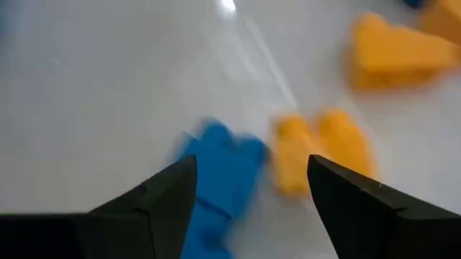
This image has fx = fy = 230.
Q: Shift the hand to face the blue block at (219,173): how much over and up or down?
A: Left 0.018 m and down 0.034 m
